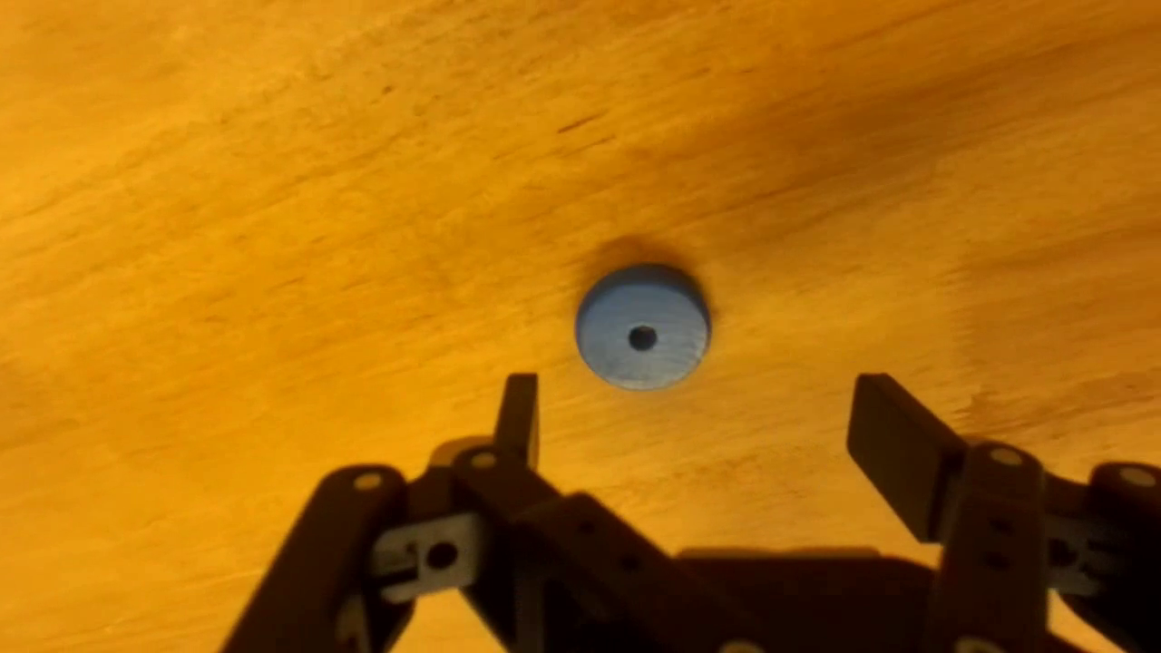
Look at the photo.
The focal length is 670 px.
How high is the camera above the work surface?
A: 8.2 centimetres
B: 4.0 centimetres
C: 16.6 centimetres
C
